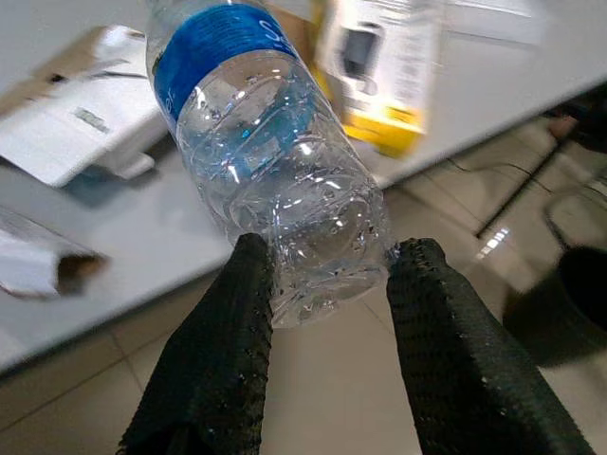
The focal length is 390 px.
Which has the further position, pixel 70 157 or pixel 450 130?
pixel 450 130

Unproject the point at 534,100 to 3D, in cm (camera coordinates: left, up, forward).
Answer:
(-22.4, 12.1, 37.1)

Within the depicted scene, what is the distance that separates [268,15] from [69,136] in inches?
4.77

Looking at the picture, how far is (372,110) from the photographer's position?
270 millimetres

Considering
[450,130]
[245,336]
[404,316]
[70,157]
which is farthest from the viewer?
[450,130]

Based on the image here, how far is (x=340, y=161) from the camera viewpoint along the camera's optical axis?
109mm

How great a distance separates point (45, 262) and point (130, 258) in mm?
39

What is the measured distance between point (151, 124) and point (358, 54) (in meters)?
0.169

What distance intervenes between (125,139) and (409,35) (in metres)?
0.225

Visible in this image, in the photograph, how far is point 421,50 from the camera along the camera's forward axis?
11.34 inches

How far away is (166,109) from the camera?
0.123 meters

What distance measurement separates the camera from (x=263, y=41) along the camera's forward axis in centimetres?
11.8

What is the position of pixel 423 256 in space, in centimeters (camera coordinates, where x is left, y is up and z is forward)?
(-2.8, -0.8, 9.1)

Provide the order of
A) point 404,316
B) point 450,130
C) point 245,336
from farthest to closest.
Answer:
point 450,130
point 404,316
point 245,336

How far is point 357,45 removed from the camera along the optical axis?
0.966ft

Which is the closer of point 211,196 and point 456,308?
point 456,308

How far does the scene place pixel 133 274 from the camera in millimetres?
203

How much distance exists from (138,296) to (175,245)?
35mm

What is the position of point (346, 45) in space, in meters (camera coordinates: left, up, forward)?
(-0.032, 0.135, 0.290)

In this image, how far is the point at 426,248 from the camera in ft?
0.312

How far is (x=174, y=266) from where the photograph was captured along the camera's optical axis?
210mm

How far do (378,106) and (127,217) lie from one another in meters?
0.182

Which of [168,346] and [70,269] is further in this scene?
[70,269]
